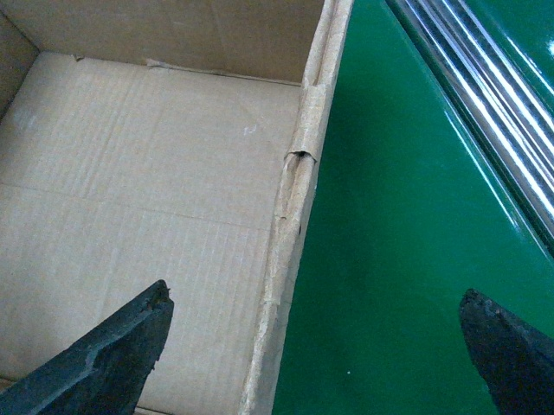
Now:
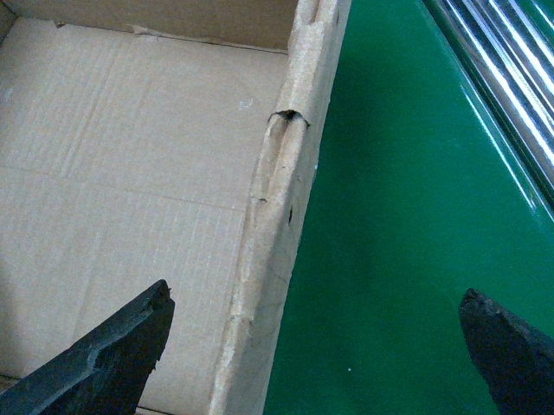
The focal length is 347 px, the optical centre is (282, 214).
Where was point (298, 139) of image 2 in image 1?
[308, 172]
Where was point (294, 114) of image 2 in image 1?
[305, 153]
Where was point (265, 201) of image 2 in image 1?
[285, 218]
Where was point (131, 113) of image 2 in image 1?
[144, 138]
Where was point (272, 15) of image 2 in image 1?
[274, 52]
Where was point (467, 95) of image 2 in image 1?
[450, 120]
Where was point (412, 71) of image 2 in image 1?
[400, 98]
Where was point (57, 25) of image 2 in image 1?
[76, 59]
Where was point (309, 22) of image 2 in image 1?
[314, 83]
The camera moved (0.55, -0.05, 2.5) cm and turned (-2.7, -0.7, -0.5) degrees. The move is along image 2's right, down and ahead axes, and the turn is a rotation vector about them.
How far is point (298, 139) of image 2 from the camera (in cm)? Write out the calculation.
Match in image 1: (308, 172)
Lens distortion: small
Corrected for the turn = (308, 172) rotated by (2.7, 0.7, 0.5) degrees = (313, 155)
Parallax in y = 155 - 139 = 16 px
Pixels from centre = 155 - 214 = -59 px
Depth = (focal length * move down - pixels from centre * move ahead) / parallax = (347 * (-0.05) - (-59) * 2.5) / 16 = (-17.35 - (-147.5)) / 16 = 130.15 / 16 = 8.1 cm
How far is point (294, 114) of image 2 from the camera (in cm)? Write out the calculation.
Match in image 1: (305, 153)
Lens distortion: small
Corrected for the turn = (305, 153) rotated by (2.7, 0.7, 0.5) degrees = (310, 136)
Parallax in y = 136 - 114 = 22 px
Pixels from centre = 136 - 214 = -78 px
Depth = (focal length * move down - pixels from centre * move ahead) / parallax = (347 * (-0.05) - (-78) * 2.5) / 22 = (-17.35 - (-195)) / 22 = 177.65 / 22 = 8.1 cm
